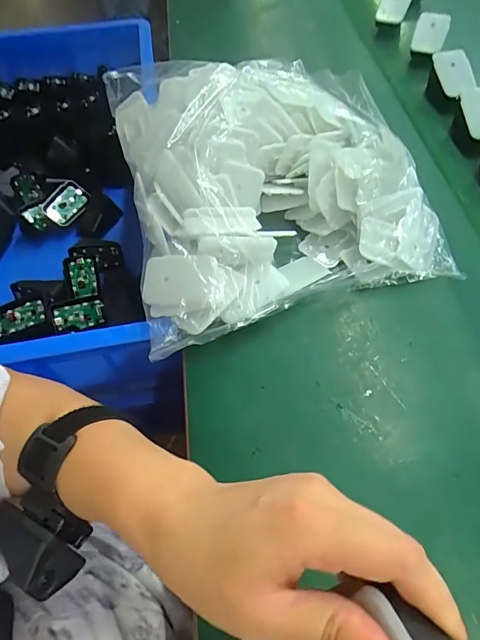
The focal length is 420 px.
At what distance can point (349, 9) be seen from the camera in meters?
0.74

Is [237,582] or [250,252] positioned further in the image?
[250,252]

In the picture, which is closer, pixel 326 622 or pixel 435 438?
pixel 326 622

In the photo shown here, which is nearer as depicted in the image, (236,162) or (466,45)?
(236,162)

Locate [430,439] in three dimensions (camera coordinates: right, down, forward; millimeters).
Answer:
(141, 88, 308)

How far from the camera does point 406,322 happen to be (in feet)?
1.18

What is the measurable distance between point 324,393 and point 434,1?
626 mm

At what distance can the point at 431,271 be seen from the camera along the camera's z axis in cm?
37.4

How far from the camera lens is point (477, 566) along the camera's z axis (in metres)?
0.27

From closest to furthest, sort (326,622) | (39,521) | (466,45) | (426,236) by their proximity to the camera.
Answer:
(326,622)
(39,521)
(426,236)
(466,45)

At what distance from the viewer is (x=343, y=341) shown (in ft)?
1.18

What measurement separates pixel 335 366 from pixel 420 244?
0.457ft

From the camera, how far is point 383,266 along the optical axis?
1.222ft

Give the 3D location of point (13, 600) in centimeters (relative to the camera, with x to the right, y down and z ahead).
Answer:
(-15.8, 19.5, 29.0)

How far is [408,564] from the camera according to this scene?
0.493 feet

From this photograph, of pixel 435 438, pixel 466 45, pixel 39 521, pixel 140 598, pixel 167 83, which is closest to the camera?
pixel 39 521

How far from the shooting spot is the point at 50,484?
0.24 m

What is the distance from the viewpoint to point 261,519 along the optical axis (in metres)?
0.17

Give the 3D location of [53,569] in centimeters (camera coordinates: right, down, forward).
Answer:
(-10.1, 13.5, 22.5)

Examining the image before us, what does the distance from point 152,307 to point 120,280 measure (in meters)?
0.20

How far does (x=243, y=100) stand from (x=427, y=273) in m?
0.25

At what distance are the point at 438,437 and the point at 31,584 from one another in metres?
0.28

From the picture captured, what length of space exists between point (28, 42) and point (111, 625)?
71.4 centimetres
